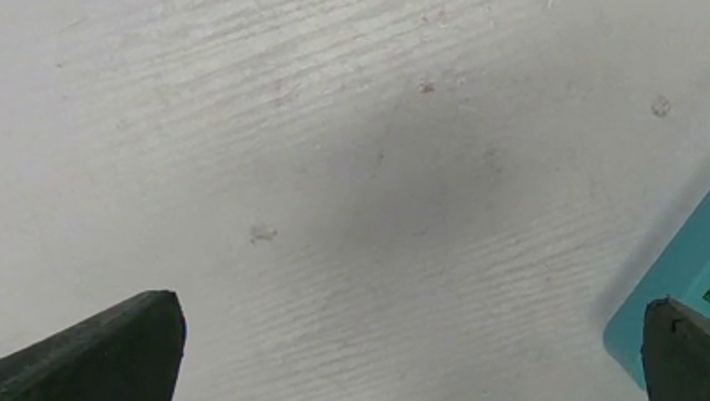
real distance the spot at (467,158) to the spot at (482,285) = 4.3 cm
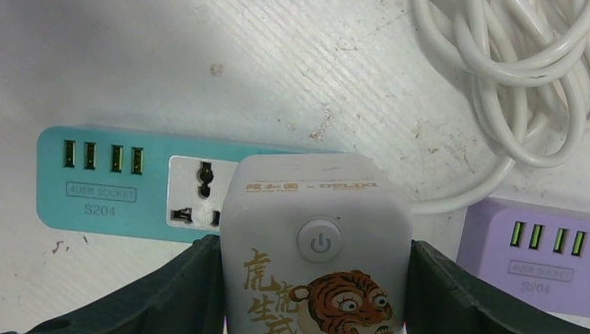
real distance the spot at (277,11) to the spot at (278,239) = 14.1 cm
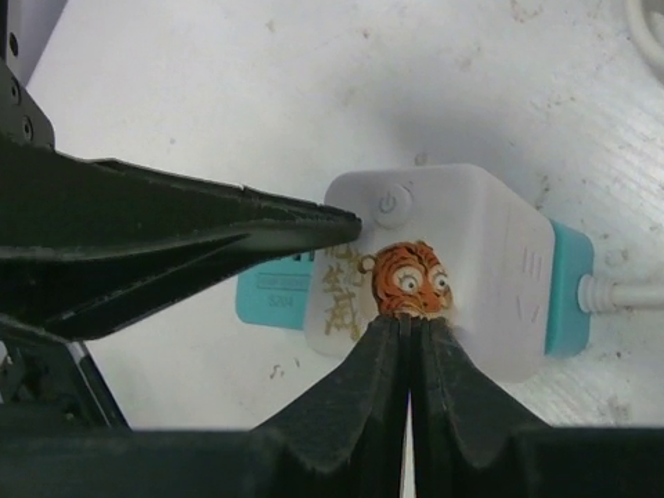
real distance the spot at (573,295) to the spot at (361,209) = 8.3 cm
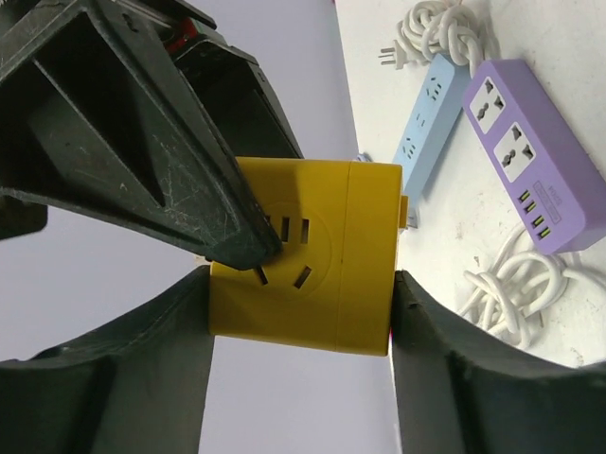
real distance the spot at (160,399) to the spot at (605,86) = 30.8 cm
